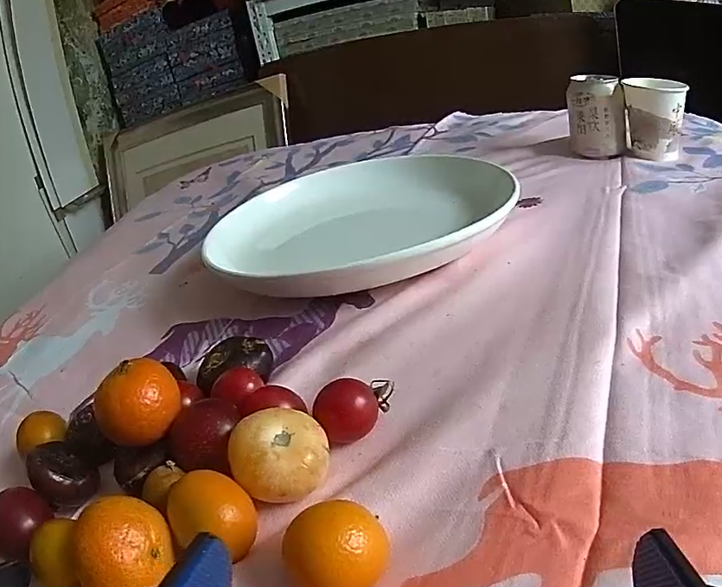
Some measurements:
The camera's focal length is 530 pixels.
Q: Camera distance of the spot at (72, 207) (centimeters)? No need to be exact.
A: 154 centimeters.
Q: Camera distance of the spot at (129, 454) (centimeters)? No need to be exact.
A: 24 centimeters.
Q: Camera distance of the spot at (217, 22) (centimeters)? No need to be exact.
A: 145 centimeters.
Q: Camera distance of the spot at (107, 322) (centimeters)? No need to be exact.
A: 45 centimeters.
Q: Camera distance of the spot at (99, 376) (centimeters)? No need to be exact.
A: 37 centimeters.
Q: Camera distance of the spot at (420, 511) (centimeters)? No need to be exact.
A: 19 centimeters.
